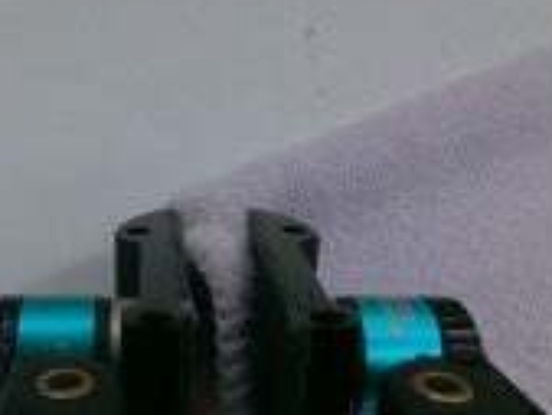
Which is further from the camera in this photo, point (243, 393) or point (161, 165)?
point (161, 165)

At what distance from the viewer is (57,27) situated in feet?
0.468

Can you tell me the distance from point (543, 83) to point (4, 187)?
10.9 cm

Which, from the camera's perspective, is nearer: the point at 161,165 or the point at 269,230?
the point at 269,230

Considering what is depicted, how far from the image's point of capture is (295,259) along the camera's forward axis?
0.087 m

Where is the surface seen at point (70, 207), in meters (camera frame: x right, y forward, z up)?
(-0.036, 0.119, 0.000)

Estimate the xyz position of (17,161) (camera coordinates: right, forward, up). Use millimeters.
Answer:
(-46, 122, 8)

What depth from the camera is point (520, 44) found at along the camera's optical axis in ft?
0.566

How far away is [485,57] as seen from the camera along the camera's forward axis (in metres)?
0.167

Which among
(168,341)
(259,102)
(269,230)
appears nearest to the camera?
(168,341)

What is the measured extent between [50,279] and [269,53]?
0.069m

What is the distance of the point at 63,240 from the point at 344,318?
0.058 meters

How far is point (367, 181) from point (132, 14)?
0.064 metres

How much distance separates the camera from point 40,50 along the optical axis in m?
0.138

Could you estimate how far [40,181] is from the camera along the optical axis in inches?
4.75

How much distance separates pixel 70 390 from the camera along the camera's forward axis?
6.4 centimetres

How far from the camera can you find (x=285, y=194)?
115 mm

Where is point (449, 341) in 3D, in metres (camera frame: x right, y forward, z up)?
(0.018, 0.079, -0.014)

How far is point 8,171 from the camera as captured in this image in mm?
120

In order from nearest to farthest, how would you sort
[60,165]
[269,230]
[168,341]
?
[168,341]
[269,230]
[60,165]

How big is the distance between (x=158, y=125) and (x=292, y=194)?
0.034 meters

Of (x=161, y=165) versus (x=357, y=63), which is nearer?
(x=161, y=165)

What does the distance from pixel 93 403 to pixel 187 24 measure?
10.6cm
